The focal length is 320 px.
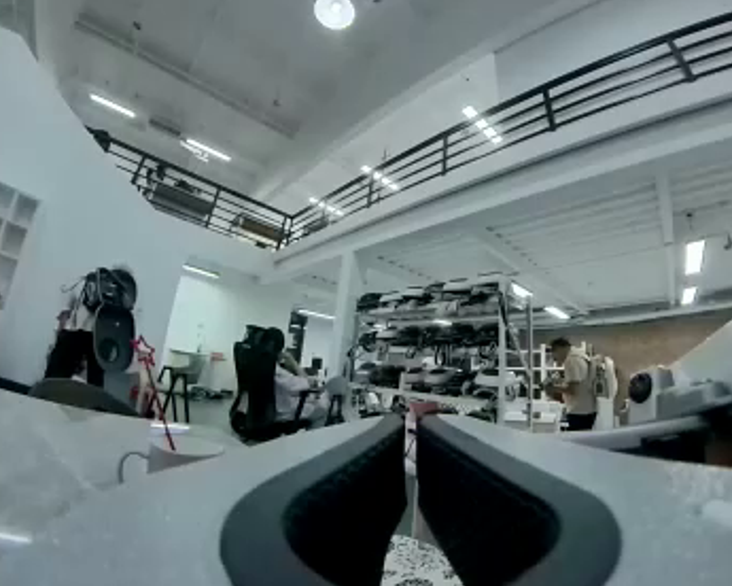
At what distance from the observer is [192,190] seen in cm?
536.3

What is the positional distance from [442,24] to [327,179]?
3.69 m

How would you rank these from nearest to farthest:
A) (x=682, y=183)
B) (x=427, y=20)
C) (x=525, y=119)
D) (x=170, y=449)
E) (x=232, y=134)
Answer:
(x=170, y=449)
(x=682, y=183)
(x=525, y=119)
(x=427, y=20)
(x=232, y=134)

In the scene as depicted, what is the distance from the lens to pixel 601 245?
342.1 cm

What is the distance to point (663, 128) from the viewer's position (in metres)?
1.56

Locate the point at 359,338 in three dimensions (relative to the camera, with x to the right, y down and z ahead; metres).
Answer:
(-0.081, 0.555, 3.910)

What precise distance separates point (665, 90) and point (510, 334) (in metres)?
2.34

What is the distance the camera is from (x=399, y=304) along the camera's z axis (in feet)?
10.99

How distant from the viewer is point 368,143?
559.0 centimetres

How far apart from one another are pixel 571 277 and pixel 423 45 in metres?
4.37

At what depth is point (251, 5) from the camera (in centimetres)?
376.5

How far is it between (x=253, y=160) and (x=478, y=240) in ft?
19.35

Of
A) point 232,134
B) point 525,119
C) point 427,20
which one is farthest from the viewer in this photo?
point 232,134

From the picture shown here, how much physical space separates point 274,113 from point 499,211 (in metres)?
5.33

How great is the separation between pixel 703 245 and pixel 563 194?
2230mm

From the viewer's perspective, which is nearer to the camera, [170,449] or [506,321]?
[170,449]

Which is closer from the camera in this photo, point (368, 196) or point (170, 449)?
point (170, 449)

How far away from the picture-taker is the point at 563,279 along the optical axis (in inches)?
184.50

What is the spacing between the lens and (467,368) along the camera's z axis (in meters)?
2.71

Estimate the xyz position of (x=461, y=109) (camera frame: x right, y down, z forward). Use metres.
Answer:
(1.509, -3.002, 4.571)

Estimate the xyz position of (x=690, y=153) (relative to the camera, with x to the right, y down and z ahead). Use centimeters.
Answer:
(227.1, -94.7, 145.5)

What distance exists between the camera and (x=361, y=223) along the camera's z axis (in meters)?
4.13

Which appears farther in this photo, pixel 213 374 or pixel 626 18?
pixel 213 374
